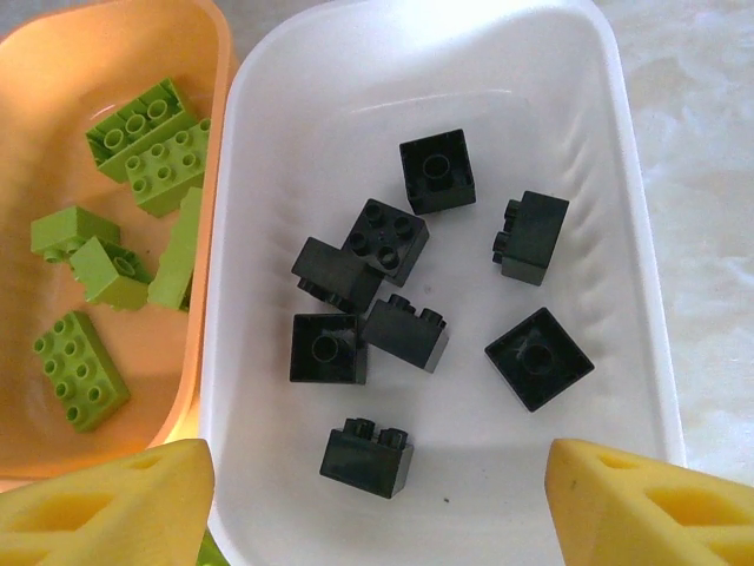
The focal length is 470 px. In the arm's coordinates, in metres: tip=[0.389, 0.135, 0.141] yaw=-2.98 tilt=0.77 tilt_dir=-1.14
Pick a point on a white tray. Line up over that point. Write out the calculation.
White tray: pixel (355, 79)
Going straight down, the gripper lands at: (448, 440)
Error right in the picture ≈ -0.038 m
Error up in the picture ≈ 0.183 m
Picture right, in the arm's axes = (cos(yaw), sin(yaw)) = (cos(-2.98), sin(-2.98)) = (-0.987, -0.161)
Picture up, in the arm's axes = (-sin(yaw), cos(yaw)) = (0.161, -0.987)
Move = error right × picture right + error up × picture up = -0.038 × (-0.987, -0.161) + 0.183 × (0.161, -0.987) = (0.067, -0.175) m
Target = tip + move = (0.389, 0.135) + (0.067, -0.175) = (0.456, -0.040) m
Length of the move = √(0.067² + (-0.175)²) = 0.187 m
Lined up to begin with (within 0.02 m)? 0.187 ≥ 0.02, so no
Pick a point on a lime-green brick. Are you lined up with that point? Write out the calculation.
Lime-green brick: pixel (90, 388)
Going straight down, the gripper lands at: (448, 440)
Error right in the picture ≈ -0.187 m
Error up in the picture ≈ 0.025 m
Picture right, in the arm's axes = (cos(yaw), sin(yaw)) = (cos(-2.98), sin(-2.98)) = (-0.987, -0.161)
Picture up, in the arm's axes = (-sin(yaw), cos(yaw)) = (0.161, -0.987)
Move = error right × picture right + error up × picture up = -0.187 × (-0.987, -0.161) + 0.025 × (0.161, -0.987) = (0.189, 0.005) m
Target = tip + move = (0.389, 0.135) + (0.189, 0.005) = (0.578, 0.140) m
Length of the move = √(0.189² + 0.005²) = 0.189 m
Lined up (within 0.02 m)? 0.189 ≥ 0.02, so no
